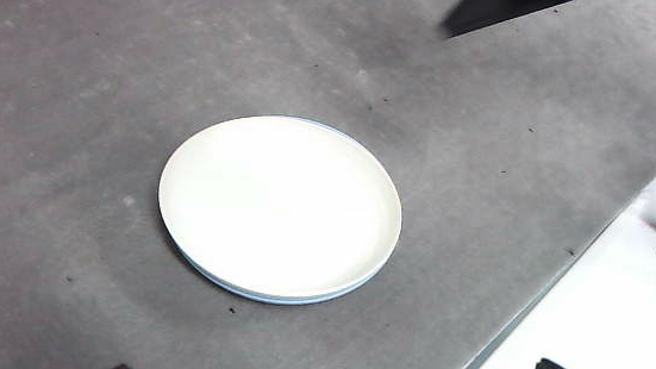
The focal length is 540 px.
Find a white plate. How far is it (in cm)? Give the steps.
Pixel: (277, 205)
Edges: (161, 210), (400, 210)
Size in pixels = 400 - 161 = 239 px
Physical size ≈ 20.6 cm
Distance from the camera = focal length * physical size / size in pixels = 540 * 20.6 / 239 = 46.5 cm
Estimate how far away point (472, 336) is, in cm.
44.7
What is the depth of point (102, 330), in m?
0.40
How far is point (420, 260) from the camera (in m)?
0.48
